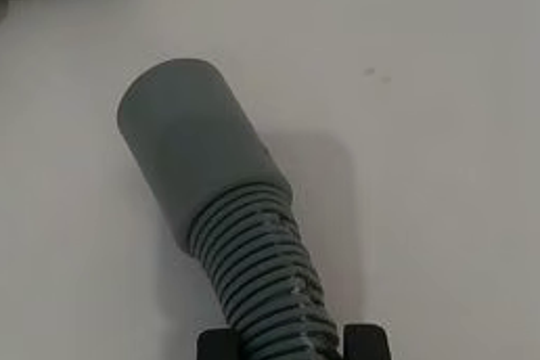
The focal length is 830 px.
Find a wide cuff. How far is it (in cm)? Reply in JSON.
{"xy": [187, 132], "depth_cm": 17.9}
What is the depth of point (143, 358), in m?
0.171
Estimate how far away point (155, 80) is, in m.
0.183
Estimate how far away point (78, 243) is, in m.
0.183
